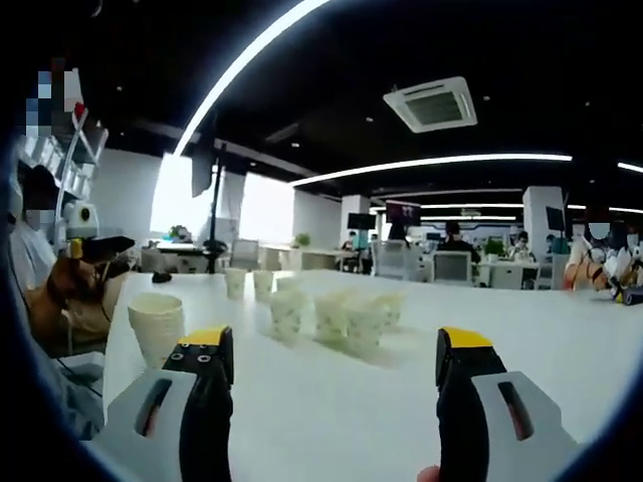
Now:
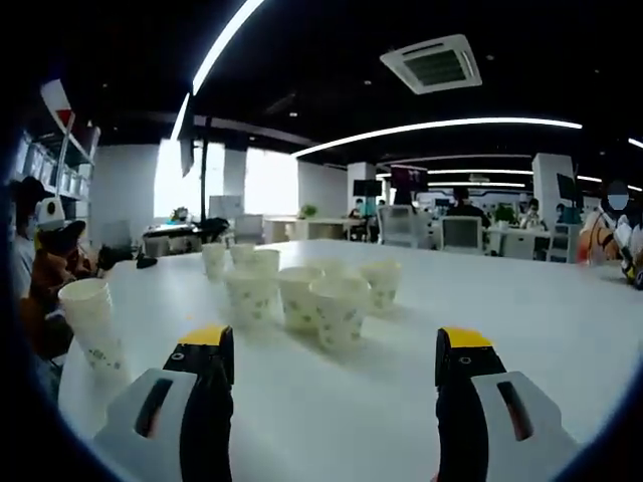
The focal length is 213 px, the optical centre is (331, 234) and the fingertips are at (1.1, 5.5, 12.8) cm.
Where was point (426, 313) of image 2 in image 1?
[421, 336]
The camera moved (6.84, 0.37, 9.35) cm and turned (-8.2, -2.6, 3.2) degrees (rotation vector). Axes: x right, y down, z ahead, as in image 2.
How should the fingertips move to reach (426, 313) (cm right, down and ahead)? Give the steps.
In image 1: (421, 336)
Lens distortion: too large to triangulate
Estimated depth ~ 32.1 cm
Right of the camera ~ 16.3 cm
Down from the camera ~ 13.6 cm
From the fingertips = (right, down, depth) - fingertips = (16.3, 13.6, 32.1) - (1.1, 5.5, 12.8) = (15.2, 8.1, 19.3) cm
Between the fingers? no
